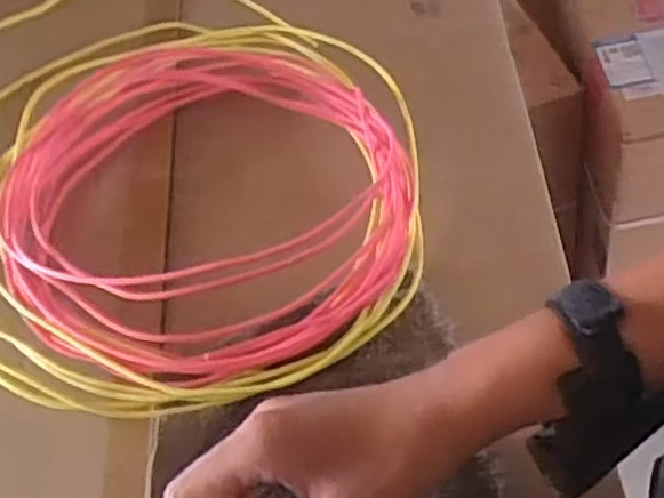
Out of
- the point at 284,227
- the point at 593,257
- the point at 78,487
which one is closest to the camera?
the point at 78,487

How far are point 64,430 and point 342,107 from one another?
24.7 centimetres

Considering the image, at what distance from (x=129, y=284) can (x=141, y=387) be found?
0.220 feet

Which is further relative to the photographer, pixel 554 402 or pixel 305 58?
pixel 305 58

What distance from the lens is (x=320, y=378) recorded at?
17.97 inches

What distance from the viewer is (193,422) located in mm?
444

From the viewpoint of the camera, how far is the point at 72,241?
1.776 ft

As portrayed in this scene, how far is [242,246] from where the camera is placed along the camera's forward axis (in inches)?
21.76

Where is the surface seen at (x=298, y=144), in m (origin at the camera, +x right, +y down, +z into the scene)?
(-0.021, -0.070, 0.554)

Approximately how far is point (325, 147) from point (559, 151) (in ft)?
1.328

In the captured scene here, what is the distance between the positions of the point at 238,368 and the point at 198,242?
0.119 meters

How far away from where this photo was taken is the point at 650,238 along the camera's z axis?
2.758ft

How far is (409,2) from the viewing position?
0.622 metres

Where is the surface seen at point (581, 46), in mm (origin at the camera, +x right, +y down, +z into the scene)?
(255, -209, 813)

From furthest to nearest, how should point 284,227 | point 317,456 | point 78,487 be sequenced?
point 284,227 > point 78,487 > point 317,456

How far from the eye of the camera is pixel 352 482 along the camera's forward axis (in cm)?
33.7

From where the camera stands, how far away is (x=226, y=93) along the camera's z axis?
55.7 cm

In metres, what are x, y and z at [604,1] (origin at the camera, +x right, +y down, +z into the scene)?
(0.275, -0.252, 0.798)

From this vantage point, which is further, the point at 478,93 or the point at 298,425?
the point at 478,93

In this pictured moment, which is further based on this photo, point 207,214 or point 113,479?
point 207,214

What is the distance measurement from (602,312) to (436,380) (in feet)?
0.255

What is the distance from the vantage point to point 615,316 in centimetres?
33.7

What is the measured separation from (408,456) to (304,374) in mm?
127
